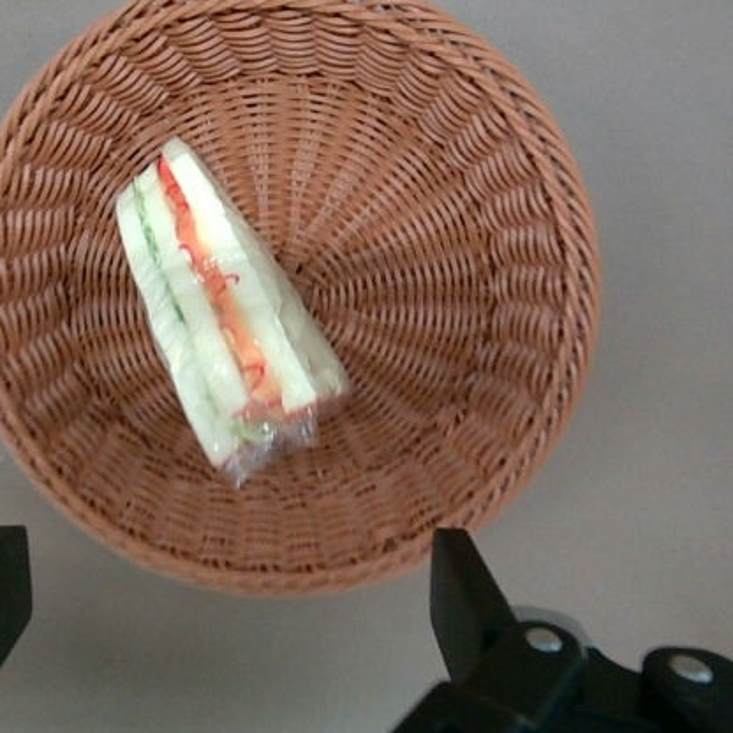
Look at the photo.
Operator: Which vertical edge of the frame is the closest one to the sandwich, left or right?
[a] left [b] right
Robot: [a]
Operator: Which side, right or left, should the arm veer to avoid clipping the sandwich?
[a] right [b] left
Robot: [a]
